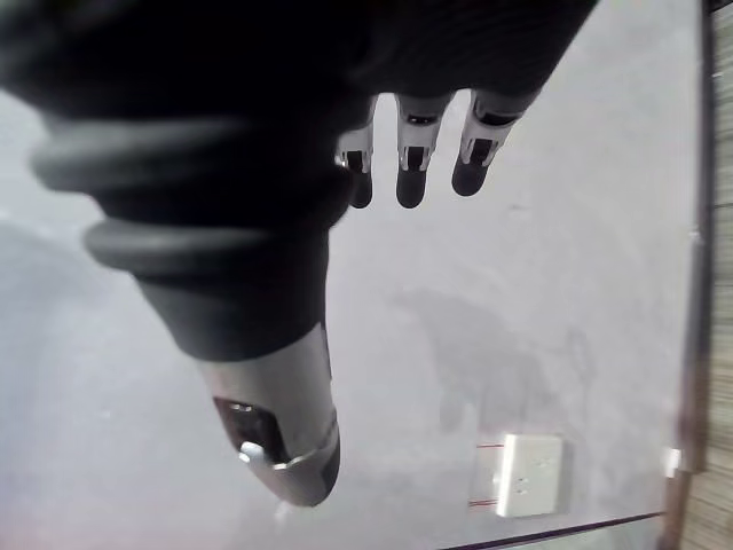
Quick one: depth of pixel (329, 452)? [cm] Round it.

8

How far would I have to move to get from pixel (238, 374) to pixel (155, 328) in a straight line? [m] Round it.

0.22

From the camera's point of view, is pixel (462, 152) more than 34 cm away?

nope

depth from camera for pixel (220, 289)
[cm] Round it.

5

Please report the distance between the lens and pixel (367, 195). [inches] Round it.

7

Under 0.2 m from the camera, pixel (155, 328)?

nope

